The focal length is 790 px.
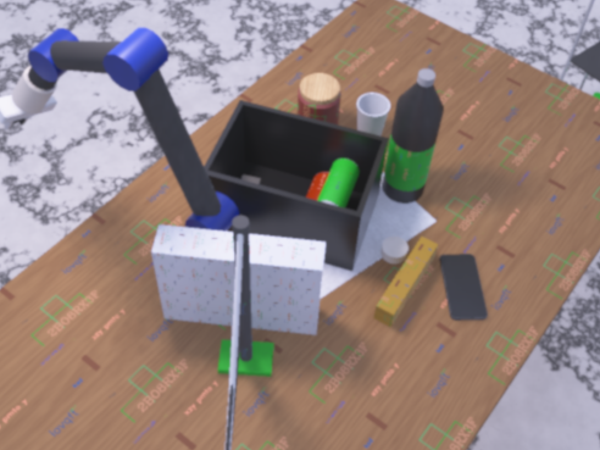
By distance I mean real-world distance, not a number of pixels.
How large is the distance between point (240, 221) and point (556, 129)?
96.9 centimetres

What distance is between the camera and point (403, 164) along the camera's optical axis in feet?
4.957

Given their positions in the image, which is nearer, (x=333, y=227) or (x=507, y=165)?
(x=333, y=227)

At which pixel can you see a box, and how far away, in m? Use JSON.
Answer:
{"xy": [405, 282], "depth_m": 1.434}

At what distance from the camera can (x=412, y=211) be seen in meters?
1.590

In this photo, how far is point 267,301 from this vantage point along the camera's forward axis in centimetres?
134.1

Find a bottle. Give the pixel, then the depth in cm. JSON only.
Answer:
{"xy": [412, 140], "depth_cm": 145.5}

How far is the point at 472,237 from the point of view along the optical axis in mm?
1558

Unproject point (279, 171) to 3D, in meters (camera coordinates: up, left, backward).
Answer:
(0.112, 0.042, -1.639)

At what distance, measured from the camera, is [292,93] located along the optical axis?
178.8cm

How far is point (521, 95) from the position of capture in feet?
5.937

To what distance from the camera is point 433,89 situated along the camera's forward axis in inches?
55.07

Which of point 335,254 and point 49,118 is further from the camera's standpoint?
point 49,118

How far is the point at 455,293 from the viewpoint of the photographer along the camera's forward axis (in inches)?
57.80

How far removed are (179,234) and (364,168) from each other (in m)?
0.439

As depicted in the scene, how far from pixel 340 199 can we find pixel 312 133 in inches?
6.46

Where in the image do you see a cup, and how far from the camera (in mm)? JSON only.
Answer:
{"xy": [372, 112], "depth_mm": 1686}

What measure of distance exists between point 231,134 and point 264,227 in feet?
0.620

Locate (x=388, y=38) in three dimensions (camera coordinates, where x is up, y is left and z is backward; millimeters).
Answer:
(458, -217, -1916)

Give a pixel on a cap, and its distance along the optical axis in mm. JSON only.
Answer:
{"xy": [394, 249], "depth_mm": 1506}

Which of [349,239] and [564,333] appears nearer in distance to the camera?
[349,239]
